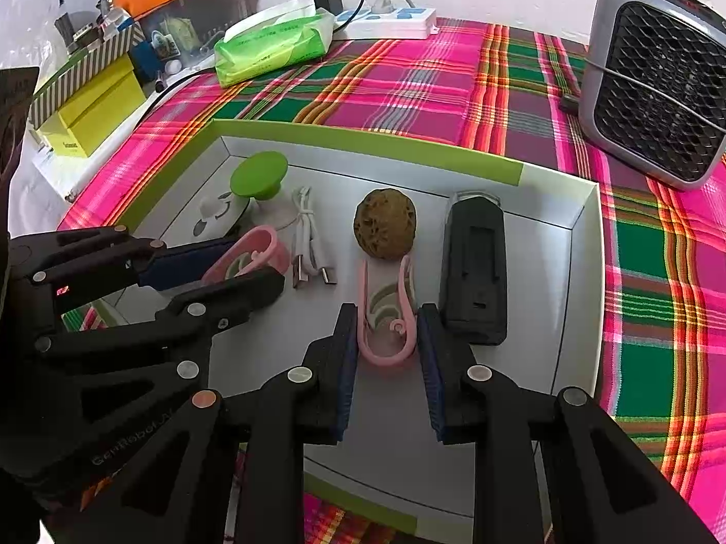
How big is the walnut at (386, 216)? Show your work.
Real size ~ 3.1 cm
Edges: (379, 258), (391, 188)
Size in pixels = sqrt((391 - 379)**2 + (258 - 188)**2) = 71 px
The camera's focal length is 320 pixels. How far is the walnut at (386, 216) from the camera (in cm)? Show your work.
Depth = focal length * real size / size in pixels = 320 * 3.1 / 71 = 14.0 cm
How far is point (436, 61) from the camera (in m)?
0.282
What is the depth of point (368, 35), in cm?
34.0
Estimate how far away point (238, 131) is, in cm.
18.9
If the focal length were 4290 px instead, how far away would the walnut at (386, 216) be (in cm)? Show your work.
Depth = focal length * real size / size in pixels = 4290 * 3.1 / 71 = 187.3 cm
